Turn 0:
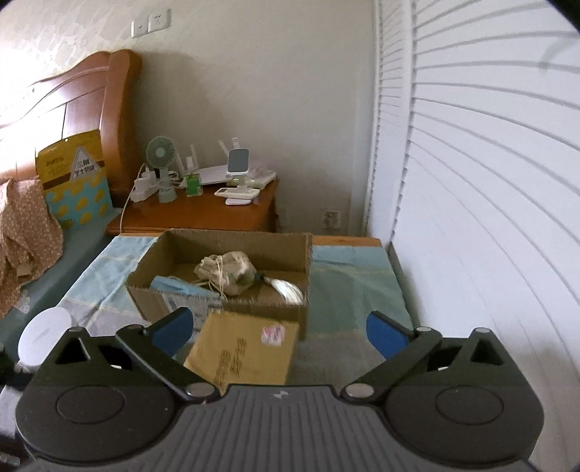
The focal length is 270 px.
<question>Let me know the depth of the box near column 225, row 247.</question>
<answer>40.1 centimetres</answer>
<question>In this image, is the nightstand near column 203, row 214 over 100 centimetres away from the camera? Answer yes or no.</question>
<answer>no</answer>
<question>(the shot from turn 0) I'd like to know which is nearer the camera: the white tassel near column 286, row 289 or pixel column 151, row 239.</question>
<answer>the white tassel near column 286, row 289</answer>
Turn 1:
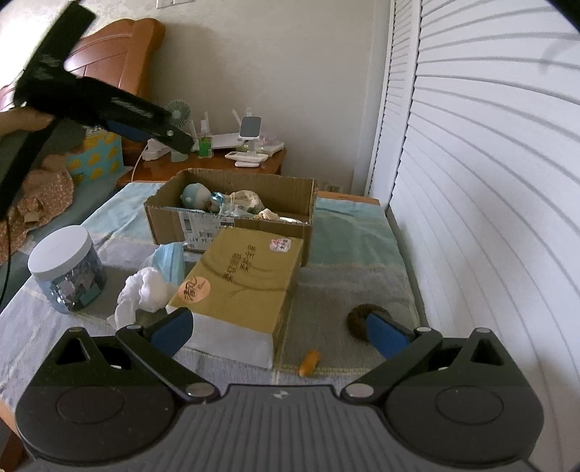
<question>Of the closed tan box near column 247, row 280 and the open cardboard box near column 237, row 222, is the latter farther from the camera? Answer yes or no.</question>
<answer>yes</answer>
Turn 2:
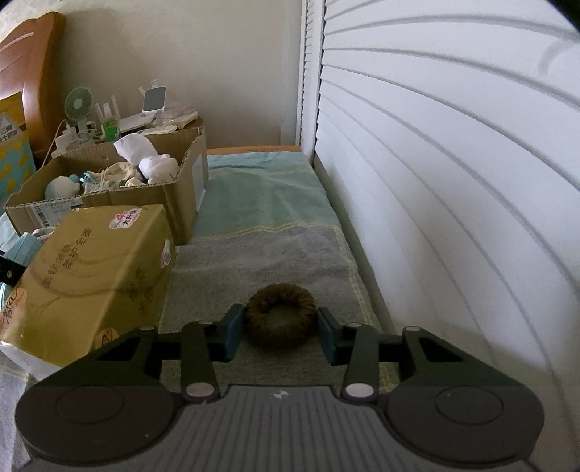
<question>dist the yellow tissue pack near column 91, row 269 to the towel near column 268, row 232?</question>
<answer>15.1 centimetres</answer>
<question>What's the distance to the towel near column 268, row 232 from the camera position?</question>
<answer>23.8 centimetres</answer>
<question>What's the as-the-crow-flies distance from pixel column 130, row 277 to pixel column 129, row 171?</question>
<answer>19.6 centimetres</answer>
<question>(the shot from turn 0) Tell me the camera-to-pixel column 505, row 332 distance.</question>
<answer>14.7 centimetres</answer>
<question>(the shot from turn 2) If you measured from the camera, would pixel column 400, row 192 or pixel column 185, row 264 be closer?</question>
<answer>pixel column 400, row 192</answer>
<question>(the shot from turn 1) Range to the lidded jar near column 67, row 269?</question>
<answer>23.5 centimetres</answer>
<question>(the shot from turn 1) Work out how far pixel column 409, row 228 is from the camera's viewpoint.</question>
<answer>40.0 centimetres</answer>
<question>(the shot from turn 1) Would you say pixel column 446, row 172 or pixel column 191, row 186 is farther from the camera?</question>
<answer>pixel column 191, row 186</answer>
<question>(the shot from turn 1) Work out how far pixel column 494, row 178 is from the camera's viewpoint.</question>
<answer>17.7 centimetres</answer>
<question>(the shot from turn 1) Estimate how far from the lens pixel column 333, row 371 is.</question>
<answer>22.8 centimetres</answer>
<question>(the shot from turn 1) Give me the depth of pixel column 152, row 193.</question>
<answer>51.2 centimetres</answer>
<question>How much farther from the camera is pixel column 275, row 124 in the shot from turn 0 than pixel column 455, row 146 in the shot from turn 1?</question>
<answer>62.5 centimetres</answer>
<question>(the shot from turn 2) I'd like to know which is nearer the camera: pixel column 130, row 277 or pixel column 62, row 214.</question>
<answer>pixel column 130, row 277</answer>
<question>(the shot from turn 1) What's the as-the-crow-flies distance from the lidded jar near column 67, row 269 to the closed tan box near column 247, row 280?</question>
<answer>21.1 centimetres</answer>
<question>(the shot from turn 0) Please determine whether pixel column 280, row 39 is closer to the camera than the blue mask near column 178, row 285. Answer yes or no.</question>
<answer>no</answer>
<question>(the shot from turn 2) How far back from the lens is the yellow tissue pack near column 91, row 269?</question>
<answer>12.6 centimetres</answer>
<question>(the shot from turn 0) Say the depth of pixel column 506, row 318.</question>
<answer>14.9 centimetres</answer>
